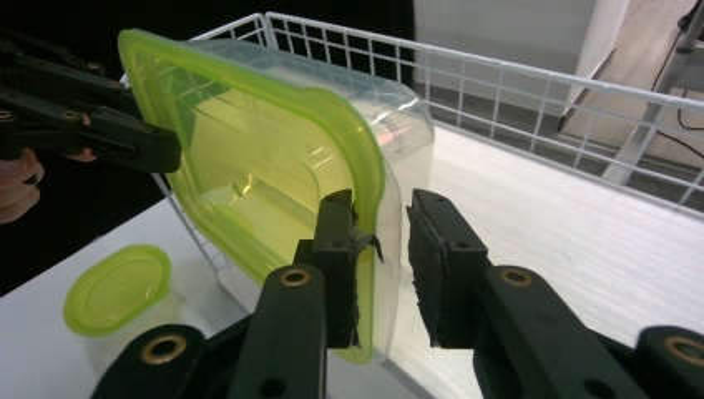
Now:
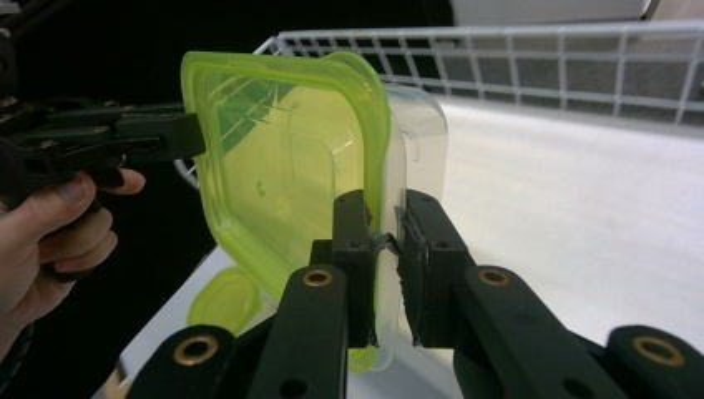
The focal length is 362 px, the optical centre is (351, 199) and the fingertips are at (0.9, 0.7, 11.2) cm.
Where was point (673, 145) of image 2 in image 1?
[621, 199]
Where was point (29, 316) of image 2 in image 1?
out of view
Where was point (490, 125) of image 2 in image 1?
[463, 150]
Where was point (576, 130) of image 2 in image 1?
[540, 170]
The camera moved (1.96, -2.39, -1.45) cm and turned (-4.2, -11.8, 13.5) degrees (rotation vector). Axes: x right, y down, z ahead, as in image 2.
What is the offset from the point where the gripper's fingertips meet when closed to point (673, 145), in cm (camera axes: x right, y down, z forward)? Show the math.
Same point in image 1: (621, 199)
Lens distortion: small
With the camera's turn undone = (621, 199) rotated by (4.2, 11.8, -13.5) degrees = (750, 83)
Shift in x = 750 - 673 = 77 px
Pixels from centre = 750 - 351 = 399 px
Depth = (focal length * move right - pixels from centre * move ahead) / shift = (362 * 1.96 - 399 * (-1.45)) / 77 = (709.52 - (-578.55)) / 77 = 1288.07 / 77 = 16.7 cm
Right of the camera ~ 15.0 cm
Down from the camera ~ -2.5 cm
From the fingertips = (right, down, depth) - fingertips = (15.0, -2.5, 16.7) - (0.9, 0.7, 11.2) = (14.1, -3.2, 5.5) cm
Is that point where the fingertips would close? no
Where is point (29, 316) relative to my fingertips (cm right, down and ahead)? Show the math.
Same point in image 1: out of view, so can't triangulate
Depth by eye ~ 23.6 cm
Right of the camera ~ -21.2 cm
Down from the camera ~ 7.7 cm
From the fingertips = (right, down, depth) - fingertips = (-21.2, 7.7, 23.6) - (0.9, 0.7, 11.2) = (-22.1, 7.0, 12.4) cm
Is that point where the fingertips would close? no
